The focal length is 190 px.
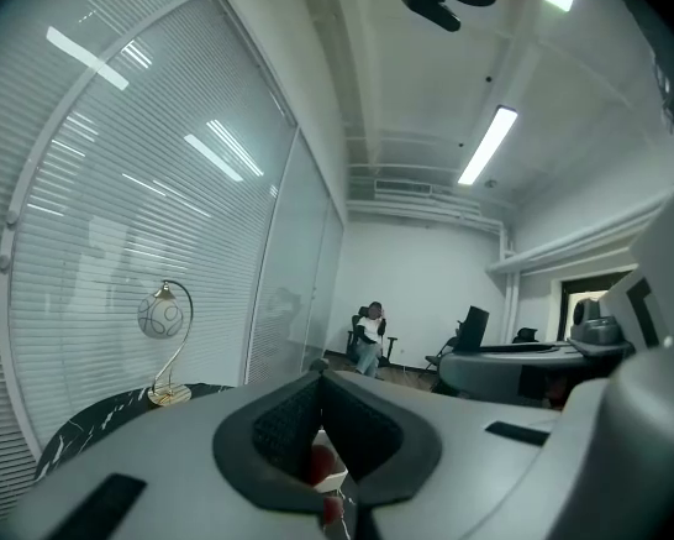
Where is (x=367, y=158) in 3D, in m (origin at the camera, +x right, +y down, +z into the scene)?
(0.529, -1.883, 2.896)

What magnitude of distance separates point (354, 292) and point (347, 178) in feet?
6.41

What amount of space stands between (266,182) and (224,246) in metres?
0.50

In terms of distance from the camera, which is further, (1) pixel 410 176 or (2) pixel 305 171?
(1) pixel 410 176

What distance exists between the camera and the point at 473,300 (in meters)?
2.92

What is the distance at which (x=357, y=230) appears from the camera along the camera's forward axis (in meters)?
3.42

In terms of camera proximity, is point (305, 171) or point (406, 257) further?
point (406, 257)

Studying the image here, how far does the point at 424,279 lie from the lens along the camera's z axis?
3.10 m

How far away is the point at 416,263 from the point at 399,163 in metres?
1.74

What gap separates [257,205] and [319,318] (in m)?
1.83

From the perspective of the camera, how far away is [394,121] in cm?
210.0

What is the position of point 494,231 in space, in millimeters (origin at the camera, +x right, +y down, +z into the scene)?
(2871, -707, 2843)

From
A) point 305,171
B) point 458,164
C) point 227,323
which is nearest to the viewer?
point 227,323

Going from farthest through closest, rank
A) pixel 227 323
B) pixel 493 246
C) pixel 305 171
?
pixel 493 246 > pixel 305 171 > pixel 227 323

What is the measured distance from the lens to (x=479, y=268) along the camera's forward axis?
9.833 ft

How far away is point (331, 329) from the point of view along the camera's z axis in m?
3.15

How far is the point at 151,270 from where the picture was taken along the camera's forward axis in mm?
456

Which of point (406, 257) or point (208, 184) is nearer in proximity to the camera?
point (208, 184)

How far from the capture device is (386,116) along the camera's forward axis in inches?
80.68

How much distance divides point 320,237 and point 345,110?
6.059ft

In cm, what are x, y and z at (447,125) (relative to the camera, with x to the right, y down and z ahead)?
(146.4, -188.4, 191.1)

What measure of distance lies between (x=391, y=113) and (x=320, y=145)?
1186 millimetres

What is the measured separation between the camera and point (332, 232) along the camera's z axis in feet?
8.62
